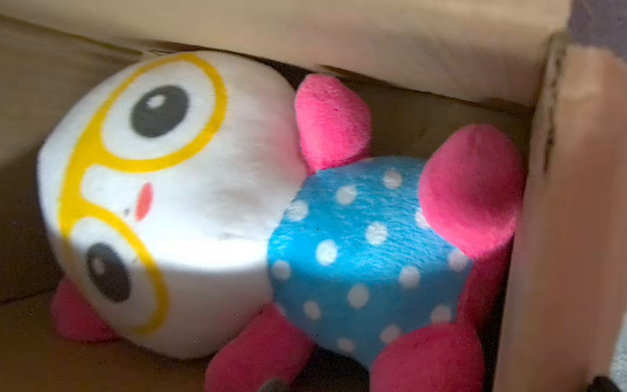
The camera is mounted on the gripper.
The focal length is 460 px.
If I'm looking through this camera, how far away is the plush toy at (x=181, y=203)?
Depth: 0.180 m.
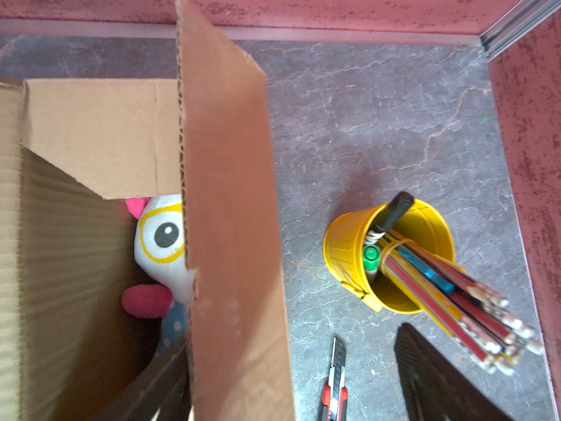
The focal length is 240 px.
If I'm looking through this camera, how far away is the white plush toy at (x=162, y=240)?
Depth: 0.216 m.
